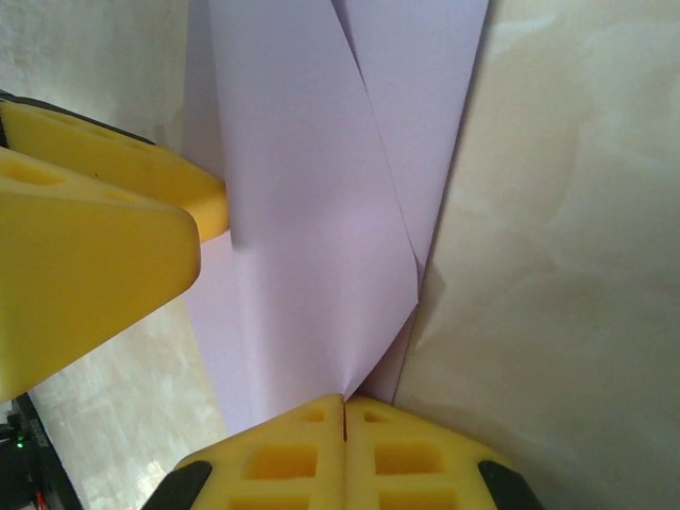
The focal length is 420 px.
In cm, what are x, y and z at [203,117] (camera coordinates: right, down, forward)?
(-4.0, -4.2, 12.3)

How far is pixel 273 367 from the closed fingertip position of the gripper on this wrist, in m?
0.025

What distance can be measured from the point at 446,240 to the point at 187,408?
0.425ft

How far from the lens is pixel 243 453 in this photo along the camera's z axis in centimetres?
6.7

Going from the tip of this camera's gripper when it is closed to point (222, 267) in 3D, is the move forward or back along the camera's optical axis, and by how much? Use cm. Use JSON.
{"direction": "forward", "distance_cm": 3.2}

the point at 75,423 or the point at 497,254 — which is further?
the point at 75,423

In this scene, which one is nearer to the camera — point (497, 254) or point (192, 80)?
point (497, 254)

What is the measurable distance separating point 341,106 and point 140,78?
10.4cm

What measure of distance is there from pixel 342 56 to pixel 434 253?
42 millimetres

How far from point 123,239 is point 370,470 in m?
0.055

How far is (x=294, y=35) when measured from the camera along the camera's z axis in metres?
0.090

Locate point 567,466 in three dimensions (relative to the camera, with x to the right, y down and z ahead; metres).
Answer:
(0.035, 0.032, 0.064)

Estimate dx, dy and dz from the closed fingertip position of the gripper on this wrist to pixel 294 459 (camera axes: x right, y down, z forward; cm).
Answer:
(-0.8, -0.1, -2.1)

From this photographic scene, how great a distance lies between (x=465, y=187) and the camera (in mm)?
70

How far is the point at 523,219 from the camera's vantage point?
64mm

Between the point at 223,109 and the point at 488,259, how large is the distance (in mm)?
80

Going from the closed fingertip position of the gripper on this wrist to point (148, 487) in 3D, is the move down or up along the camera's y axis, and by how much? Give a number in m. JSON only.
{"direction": "down", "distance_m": 0.076}

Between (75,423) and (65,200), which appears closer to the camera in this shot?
(65,200)

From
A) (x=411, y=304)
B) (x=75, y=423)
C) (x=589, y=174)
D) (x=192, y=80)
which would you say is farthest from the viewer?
(x=75, y=423)

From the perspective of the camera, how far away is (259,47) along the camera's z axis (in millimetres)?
98

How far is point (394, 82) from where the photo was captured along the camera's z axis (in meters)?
0.076

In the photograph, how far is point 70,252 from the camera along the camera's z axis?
65 mm

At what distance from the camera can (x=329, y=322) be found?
93 millimetres

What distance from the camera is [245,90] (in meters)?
0.102

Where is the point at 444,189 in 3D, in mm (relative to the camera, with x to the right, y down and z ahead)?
(18, -12, 73)

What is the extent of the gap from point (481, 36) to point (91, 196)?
0.069 metres

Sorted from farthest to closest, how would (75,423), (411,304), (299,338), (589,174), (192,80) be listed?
1. (75,423)
2. (192,80)
3. (299,338)
4. (411,304)
5. (589,174)
